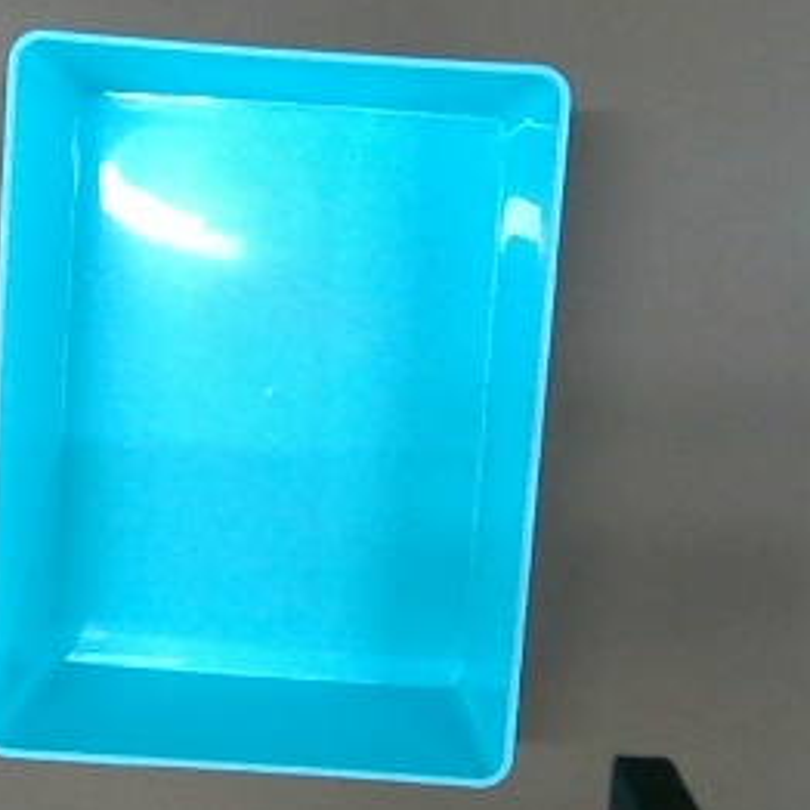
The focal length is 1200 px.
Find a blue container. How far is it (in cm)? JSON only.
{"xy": [276, 258], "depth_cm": 61.8}
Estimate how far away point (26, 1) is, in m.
0.604
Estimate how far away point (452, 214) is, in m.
0.618
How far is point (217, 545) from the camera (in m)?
0.630
